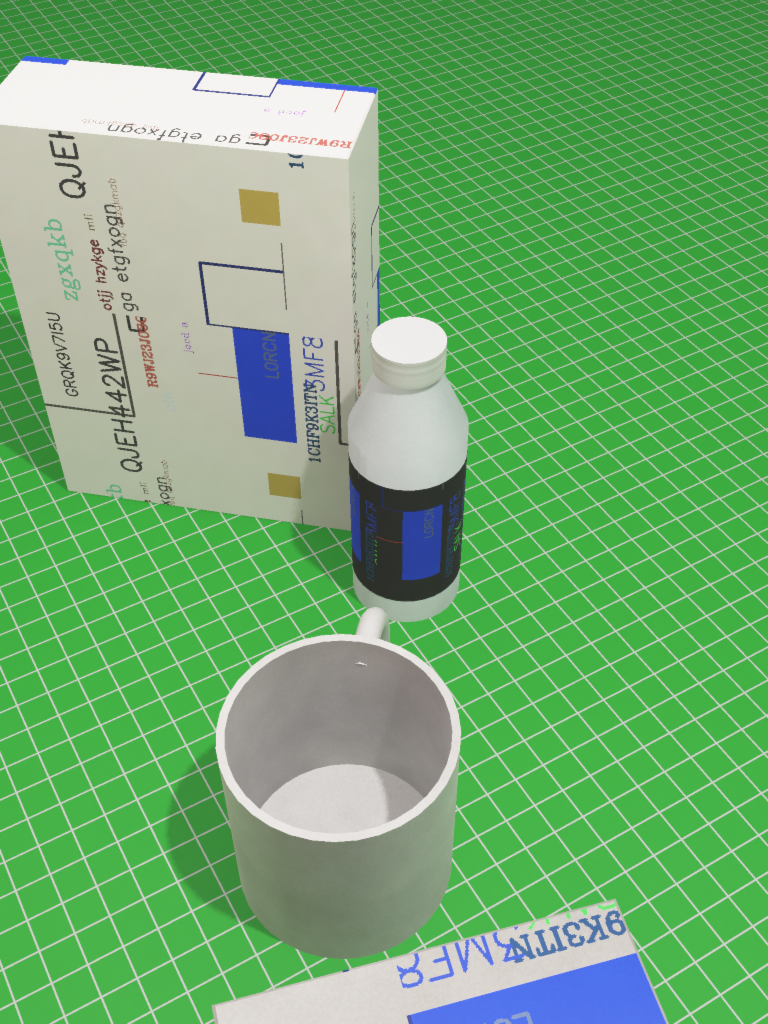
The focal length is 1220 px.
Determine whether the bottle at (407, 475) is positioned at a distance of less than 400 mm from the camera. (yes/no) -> no
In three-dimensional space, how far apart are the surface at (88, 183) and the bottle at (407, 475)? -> The estimated distance from the bottle at (407, 475) to the surface at (88, 183) is 175 mm.
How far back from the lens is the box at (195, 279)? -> Looking through the camera, the box at (195, 279) is about 518 mm away.
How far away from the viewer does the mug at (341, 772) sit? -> The estimated depth of the mug at (341, 772) from the camera is 511 mm.
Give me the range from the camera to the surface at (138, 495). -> The range from the camera to the surface at (138, 495) is 624 mm.
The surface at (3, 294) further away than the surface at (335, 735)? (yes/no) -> yes
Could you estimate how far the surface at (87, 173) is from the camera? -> Looking through the camera, the surface at (87, 173) is about 490 mm away.
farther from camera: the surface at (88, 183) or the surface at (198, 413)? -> Between the surface at (88, 183) and the surface at (198, 413), the one lying at greater depth is the surface at (198, 413).
